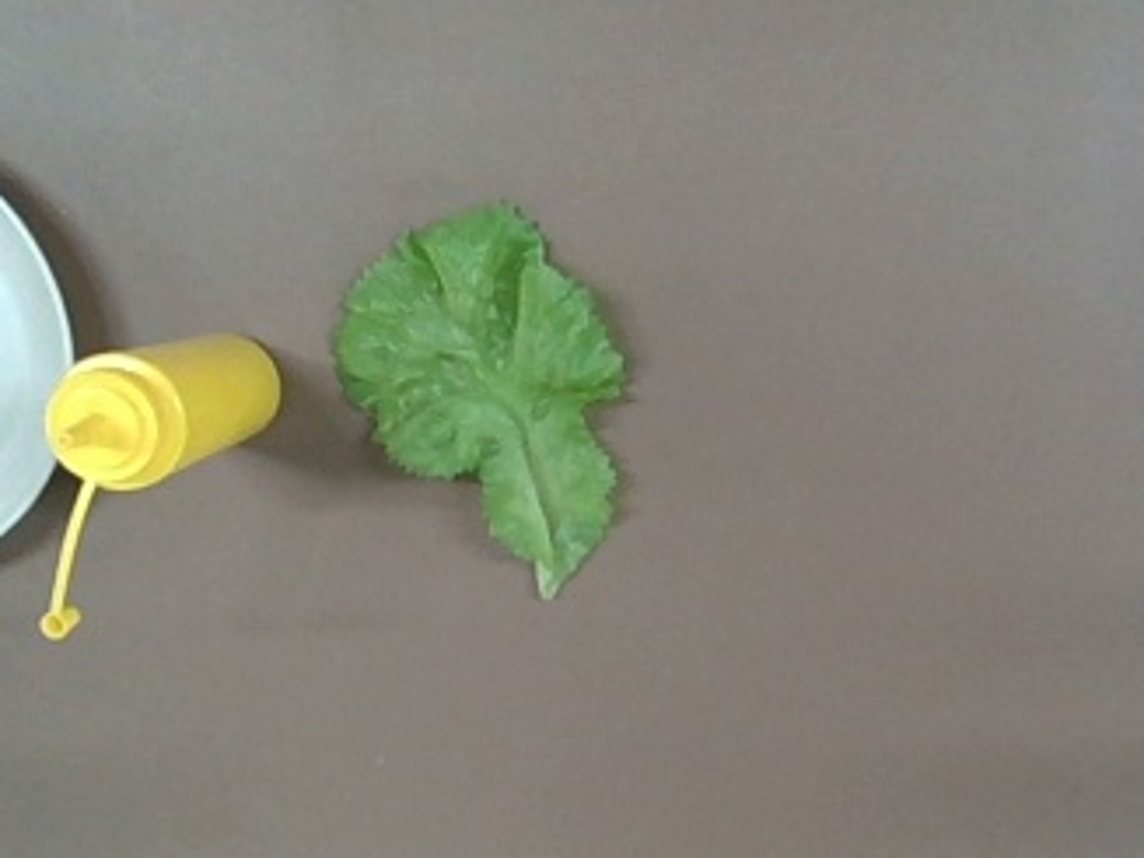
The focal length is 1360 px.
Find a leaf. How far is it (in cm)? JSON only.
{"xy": [474, 348], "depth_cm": 58.3}
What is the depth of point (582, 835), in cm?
65.0
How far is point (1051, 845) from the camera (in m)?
0.653
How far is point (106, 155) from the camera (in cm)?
57.9
